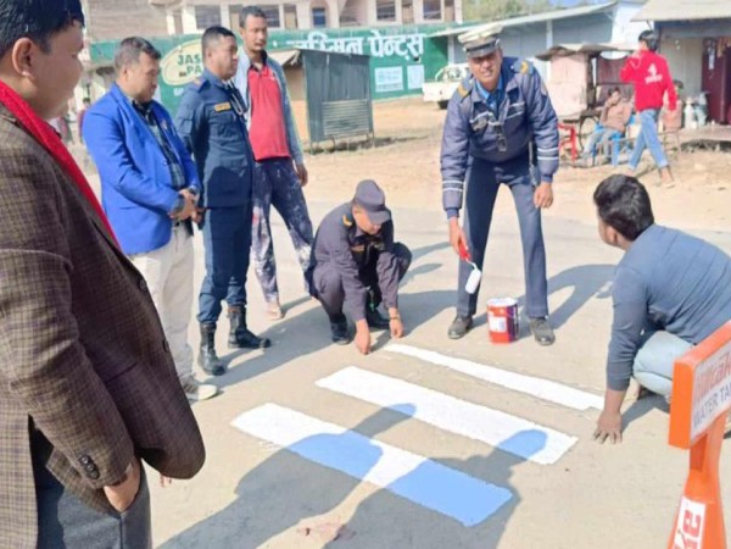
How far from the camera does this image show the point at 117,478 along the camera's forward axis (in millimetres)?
1637

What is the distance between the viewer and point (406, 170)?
47.9 feet

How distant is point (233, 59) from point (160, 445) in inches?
142

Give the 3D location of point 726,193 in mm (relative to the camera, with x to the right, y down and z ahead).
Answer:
(4478, -1005, 9827)

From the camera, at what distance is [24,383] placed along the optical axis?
1.49m

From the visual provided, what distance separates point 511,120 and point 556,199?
5885 millimetres

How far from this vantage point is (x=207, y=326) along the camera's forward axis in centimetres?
498

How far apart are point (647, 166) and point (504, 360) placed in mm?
8340

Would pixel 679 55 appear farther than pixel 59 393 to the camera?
Yes

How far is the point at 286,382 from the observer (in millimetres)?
4809

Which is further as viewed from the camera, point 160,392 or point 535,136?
point 535,136

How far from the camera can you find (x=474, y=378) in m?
4.66

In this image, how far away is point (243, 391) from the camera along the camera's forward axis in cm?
472

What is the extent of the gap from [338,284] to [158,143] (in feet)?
5.14

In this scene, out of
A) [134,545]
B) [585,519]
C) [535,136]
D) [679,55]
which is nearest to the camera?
[134,545]

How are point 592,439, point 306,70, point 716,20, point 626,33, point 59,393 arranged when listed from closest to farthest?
1. point 59,393
2. point 592,439
3. point 716,20
4. point 306,70
5. point 626,33

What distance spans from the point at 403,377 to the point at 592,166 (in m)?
9.18

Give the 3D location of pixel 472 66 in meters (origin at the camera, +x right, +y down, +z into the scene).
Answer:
(0.63, -1.22, 4.71)

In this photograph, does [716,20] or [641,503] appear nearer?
[641,503]

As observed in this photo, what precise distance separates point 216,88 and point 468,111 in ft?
5.11

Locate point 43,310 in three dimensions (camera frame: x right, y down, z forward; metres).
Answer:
(-0.59, 0.07, 1.49)

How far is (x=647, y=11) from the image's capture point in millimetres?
13113

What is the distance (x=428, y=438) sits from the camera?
3.95m
